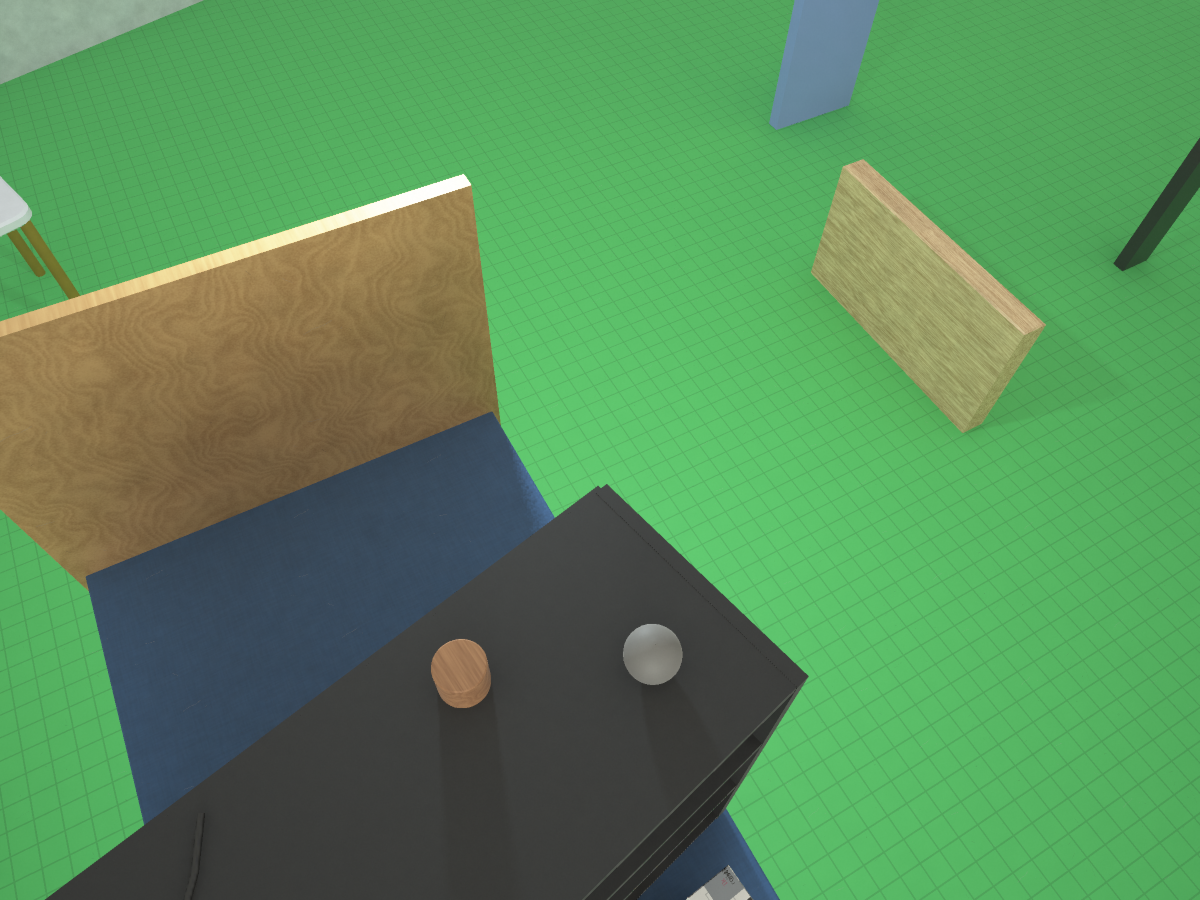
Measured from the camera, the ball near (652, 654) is 22.2 inches away.
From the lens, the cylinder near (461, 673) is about 22.1 inches away.
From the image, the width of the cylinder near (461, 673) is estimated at 1.4 inches.
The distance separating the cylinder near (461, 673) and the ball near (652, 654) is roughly 4.9 inches.
